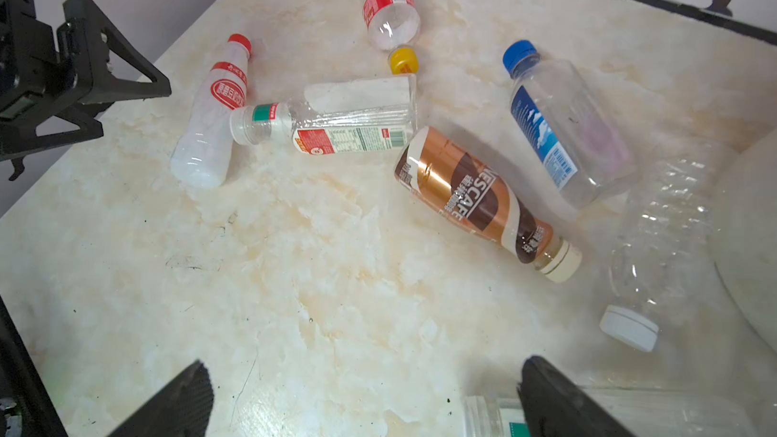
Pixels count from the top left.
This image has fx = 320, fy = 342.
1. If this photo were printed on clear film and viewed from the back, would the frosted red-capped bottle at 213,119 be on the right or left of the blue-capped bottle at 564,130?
Right.
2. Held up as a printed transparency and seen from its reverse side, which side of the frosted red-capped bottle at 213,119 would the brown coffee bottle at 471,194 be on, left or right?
Left.
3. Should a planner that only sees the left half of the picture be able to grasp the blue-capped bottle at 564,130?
No.
